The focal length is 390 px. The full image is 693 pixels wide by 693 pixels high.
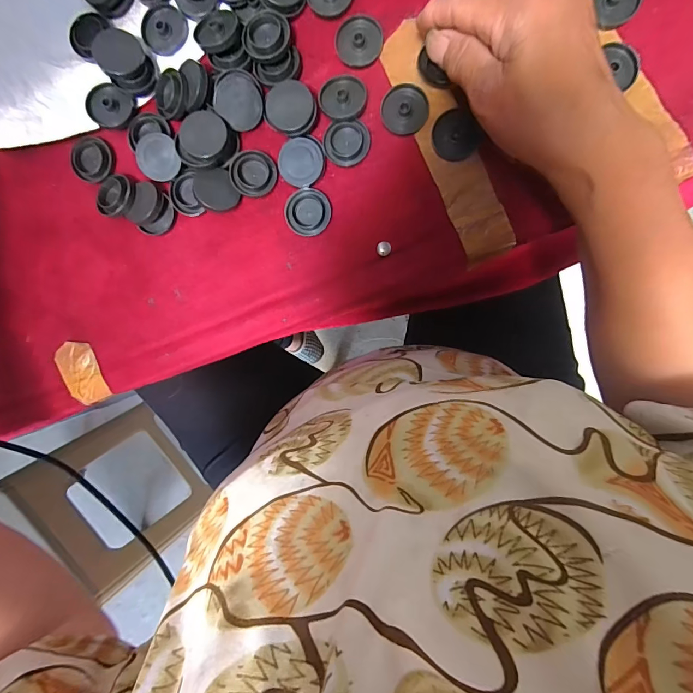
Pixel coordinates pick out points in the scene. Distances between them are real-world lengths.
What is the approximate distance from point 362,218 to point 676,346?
0.210 meters

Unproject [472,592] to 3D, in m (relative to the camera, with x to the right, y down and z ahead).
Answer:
(0.048, 0.094, 0.149)

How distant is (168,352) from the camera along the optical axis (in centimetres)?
31.5

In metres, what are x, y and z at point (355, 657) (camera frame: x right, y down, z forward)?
(0.003, 0.114, 0.143)

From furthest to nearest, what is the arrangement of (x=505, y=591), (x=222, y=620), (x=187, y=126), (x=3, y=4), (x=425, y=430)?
(x=3, y=4)
(x=187, y=126)
(x=425, y=430)
(x=222, y=620)
(x=505, y=591)

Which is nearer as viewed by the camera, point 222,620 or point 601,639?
point 601,639

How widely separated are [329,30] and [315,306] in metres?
0.198

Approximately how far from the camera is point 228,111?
0.901 ft

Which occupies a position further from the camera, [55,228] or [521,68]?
[55,228]

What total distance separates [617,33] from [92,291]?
42.4 cm

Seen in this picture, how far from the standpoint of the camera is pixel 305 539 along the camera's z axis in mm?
188

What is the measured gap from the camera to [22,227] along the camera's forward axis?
0.320m

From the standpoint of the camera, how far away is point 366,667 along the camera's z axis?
0.143m

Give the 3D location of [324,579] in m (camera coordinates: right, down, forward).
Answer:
(-0.010, 0.105, 0.176)

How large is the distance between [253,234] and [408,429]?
0.611 ft

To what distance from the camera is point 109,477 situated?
124.4cm

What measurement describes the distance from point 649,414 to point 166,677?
0.923 ft

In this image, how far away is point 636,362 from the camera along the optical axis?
0.239m

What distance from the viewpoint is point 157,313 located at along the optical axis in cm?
31.3

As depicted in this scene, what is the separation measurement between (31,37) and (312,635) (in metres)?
0.447

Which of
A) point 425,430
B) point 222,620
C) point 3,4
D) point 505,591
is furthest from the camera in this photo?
point 3,4

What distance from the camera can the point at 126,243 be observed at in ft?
1.010

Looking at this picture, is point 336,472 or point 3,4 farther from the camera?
point 3,4
